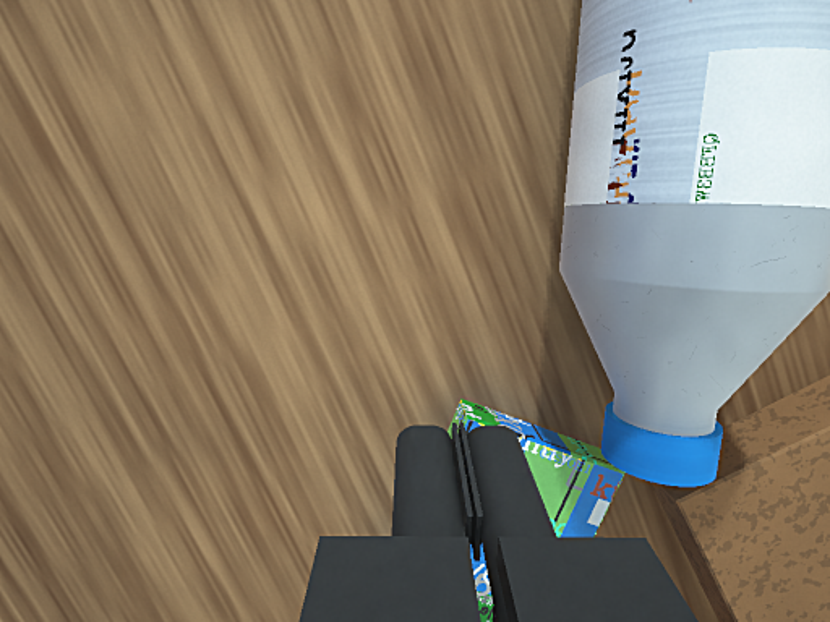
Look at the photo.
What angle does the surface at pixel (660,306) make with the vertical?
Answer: 45°
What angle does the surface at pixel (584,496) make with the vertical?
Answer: 90°
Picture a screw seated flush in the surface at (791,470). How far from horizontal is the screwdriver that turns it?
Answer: 90°
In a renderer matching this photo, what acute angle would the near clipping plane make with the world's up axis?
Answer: 80°
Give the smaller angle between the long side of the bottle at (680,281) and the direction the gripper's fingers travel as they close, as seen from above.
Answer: 89°
